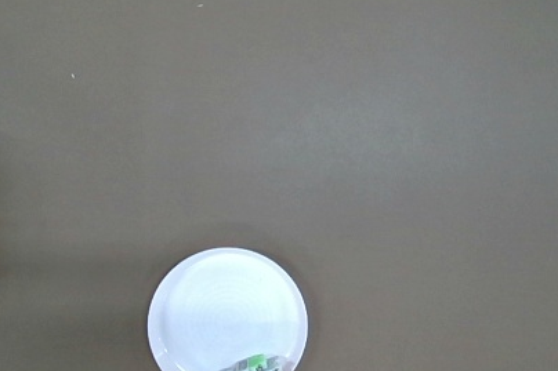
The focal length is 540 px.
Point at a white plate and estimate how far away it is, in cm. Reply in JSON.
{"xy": [228, 302], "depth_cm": 62.8}
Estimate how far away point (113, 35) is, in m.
0.612
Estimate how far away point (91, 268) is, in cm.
62.5
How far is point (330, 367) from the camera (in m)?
0.640
